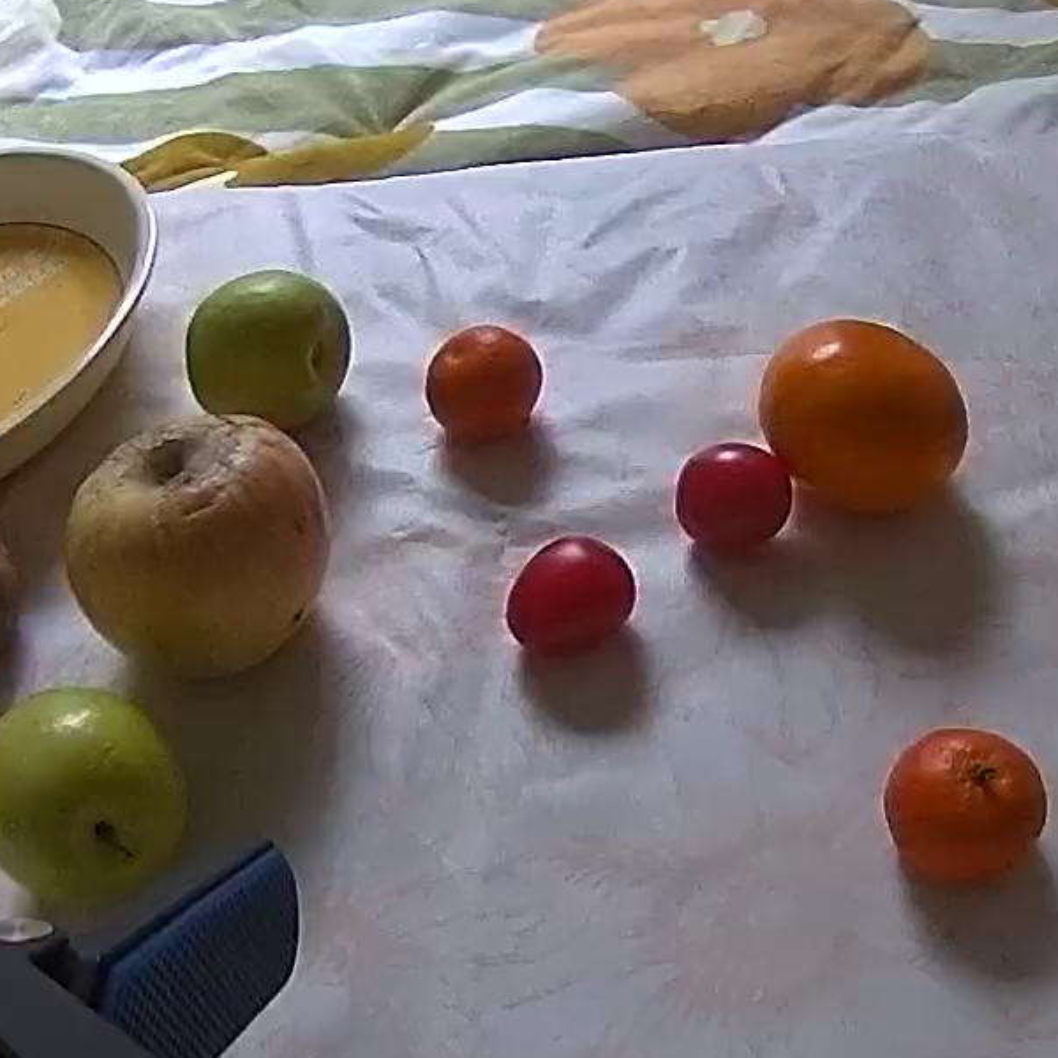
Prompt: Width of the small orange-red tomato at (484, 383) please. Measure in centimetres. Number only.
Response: 3.7

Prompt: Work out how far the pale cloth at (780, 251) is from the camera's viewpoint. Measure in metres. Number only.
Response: 0.474

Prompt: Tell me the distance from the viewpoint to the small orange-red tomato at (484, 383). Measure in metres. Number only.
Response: 0.394

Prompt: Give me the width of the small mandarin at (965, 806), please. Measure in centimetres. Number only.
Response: 4.0

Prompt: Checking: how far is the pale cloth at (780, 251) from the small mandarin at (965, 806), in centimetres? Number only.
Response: 24.4

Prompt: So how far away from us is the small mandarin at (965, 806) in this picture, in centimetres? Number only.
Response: 30.0

